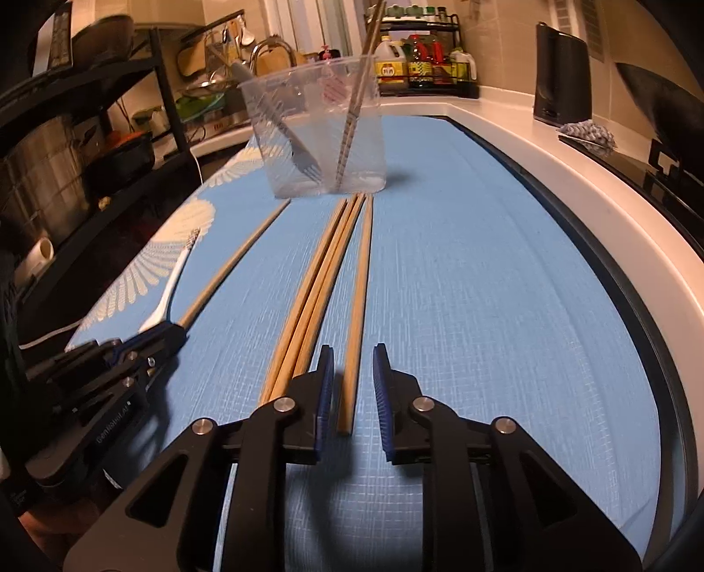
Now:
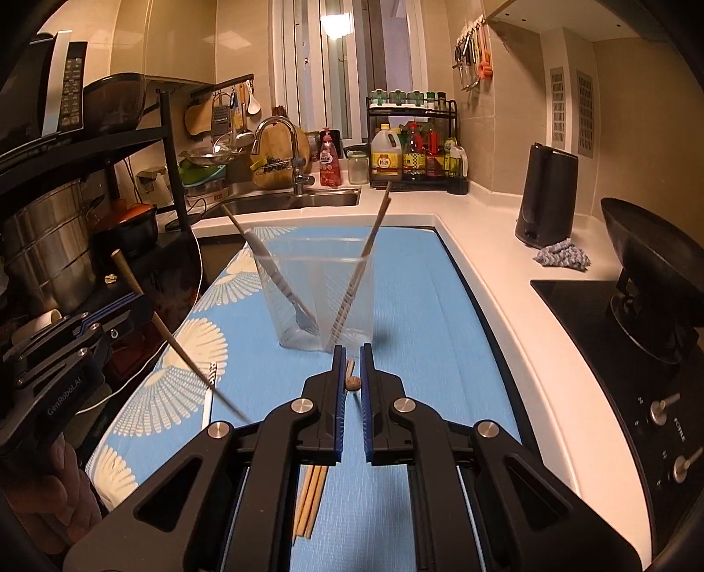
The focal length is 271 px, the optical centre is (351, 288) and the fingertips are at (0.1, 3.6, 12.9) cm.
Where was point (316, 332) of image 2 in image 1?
[318, 176]
